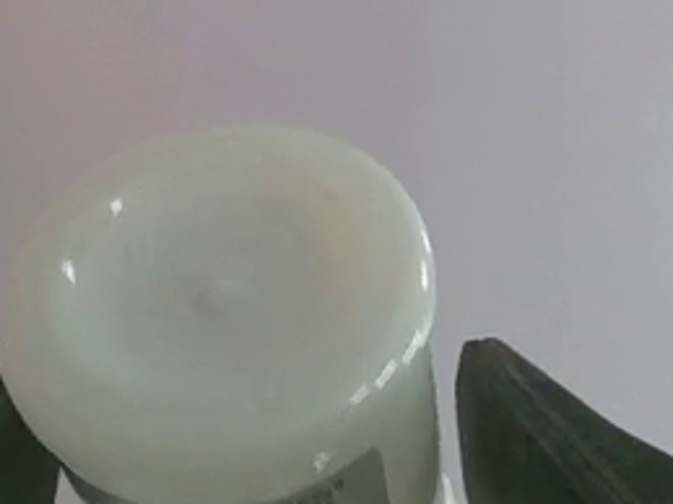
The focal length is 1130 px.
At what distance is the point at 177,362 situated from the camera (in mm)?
109

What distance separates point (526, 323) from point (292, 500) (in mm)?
812

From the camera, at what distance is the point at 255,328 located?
111 mm

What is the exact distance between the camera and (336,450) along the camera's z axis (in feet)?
0.351

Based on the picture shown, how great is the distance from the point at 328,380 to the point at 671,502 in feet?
0.107

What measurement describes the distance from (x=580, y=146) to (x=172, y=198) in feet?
2.720

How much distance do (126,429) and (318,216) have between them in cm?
3.0

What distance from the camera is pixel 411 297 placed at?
11.2 centimetres

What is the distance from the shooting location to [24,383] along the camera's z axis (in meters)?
0.108

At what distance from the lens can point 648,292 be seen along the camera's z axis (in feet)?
2.978

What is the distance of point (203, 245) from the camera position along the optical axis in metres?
0.117

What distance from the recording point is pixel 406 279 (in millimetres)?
113

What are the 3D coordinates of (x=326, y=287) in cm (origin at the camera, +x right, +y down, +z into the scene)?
(-0.1, 0.3, 11.3)

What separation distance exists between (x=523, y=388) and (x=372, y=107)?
2.666 ft

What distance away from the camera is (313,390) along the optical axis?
0.348 ft

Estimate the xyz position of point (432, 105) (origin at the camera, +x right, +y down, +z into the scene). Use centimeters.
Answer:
(7.6, -12.0, 92.0)

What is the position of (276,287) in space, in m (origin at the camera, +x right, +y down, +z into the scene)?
(-0.006, 0.003, 0.114)
